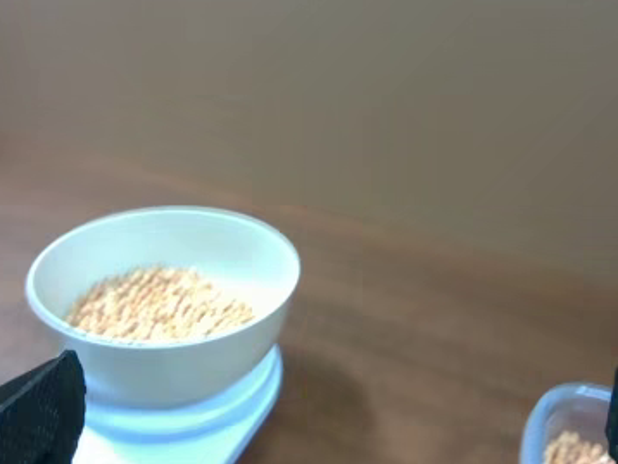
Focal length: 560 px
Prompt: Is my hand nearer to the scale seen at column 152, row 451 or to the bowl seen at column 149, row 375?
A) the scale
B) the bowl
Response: B)

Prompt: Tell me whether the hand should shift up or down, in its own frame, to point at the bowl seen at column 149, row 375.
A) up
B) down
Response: B)

